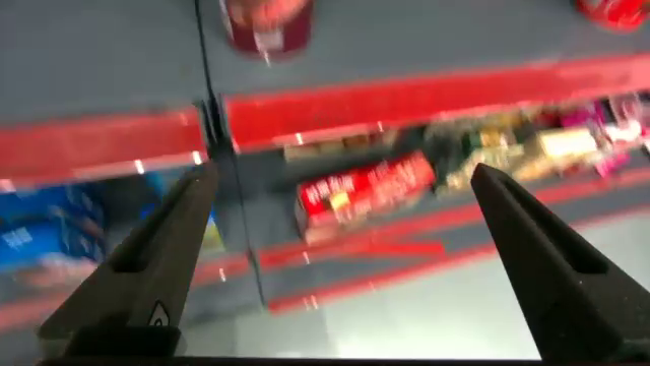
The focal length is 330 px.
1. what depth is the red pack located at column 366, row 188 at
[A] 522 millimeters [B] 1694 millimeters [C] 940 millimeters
A
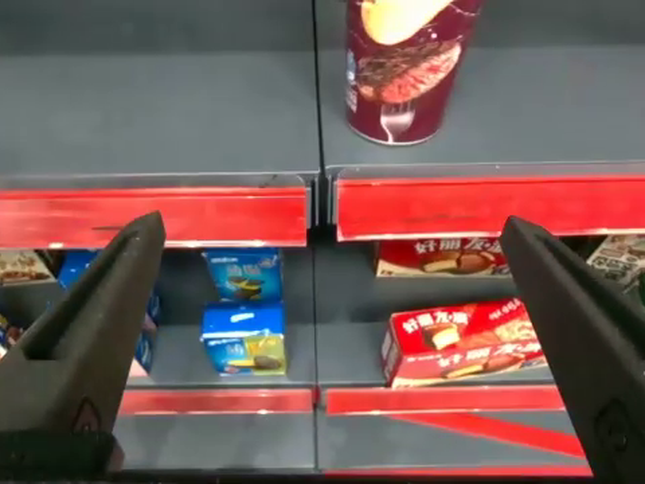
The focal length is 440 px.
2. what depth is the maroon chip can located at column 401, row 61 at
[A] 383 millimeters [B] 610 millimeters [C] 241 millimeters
C
